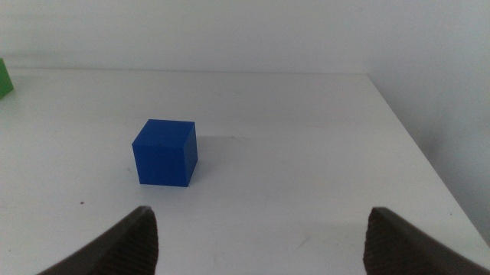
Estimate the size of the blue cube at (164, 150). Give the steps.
Actual size: about 6.8 cm
Edge pixels: (162, 184), (166, 120)
Size in pixels = sqrt((166 - 162)^2 + (184 - 120)^2) = 64 px
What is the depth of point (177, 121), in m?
0.373
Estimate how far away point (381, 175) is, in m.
0.381
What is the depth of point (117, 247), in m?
0.086
